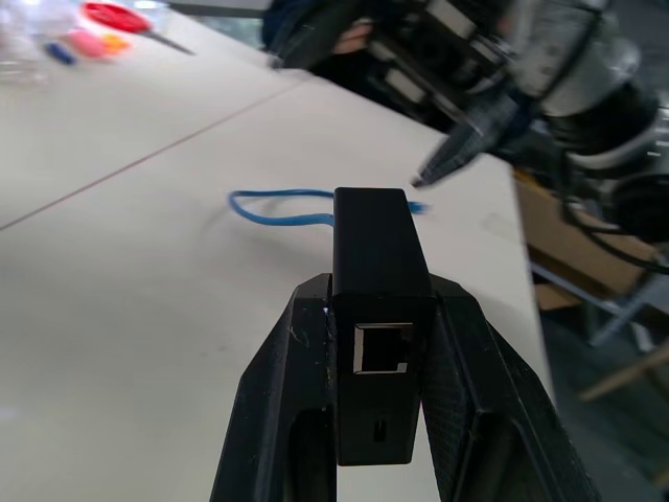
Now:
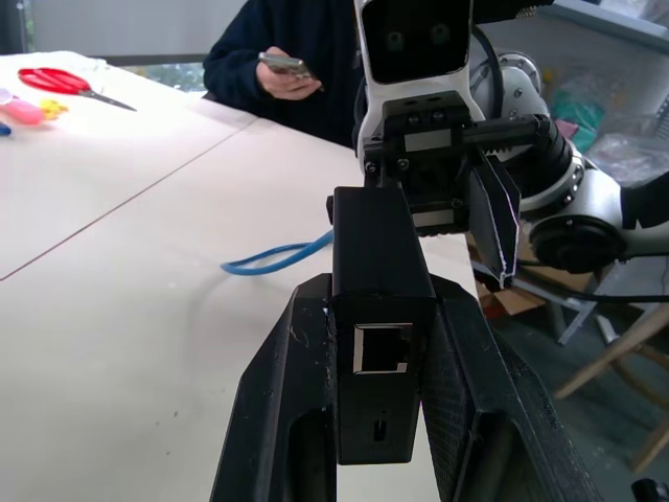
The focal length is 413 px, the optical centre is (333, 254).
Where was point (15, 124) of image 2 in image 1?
[77, 55]
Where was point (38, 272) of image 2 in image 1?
[93, 196]
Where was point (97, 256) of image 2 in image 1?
[150, 189]
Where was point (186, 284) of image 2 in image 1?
[235, 227]
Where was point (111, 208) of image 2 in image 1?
[165, 145]
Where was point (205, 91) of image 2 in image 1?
[261, 44]
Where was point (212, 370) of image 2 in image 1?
[257, 312]
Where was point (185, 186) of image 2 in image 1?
[238, 133]
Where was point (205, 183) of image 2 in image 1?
[257, 132]
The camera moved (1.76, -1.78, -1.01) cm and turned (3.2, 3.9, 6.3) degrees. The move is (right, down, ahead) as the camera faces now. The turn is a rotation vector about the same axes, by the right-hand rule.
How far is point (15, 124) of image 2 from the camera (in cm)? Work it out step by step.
In image 1: (77, 55)
Lens distortion: too large to triangulate
Depth by eye ~ 44.3 cm
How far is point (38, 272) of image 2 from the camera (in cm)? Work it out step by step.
In image 1: (93, 196)
Lens distortion: small
With the camera's turn undone = (93, 196) rotated by (-3.2, -3.9, -6.3) degrees = (51, 247)
Parallax in y = 247 - 272 = -25 px
Pixels from centre = 247 - 254 = -7 px
Depth = (focal length * move down - pixels from centre * move ahead) / parallax = (413 * (-1.78) - (-7) * (-1.01)) / (-25) = (-735.14 - 7.07) / (-25) = -742.21 / (-25) = 29.7 cm
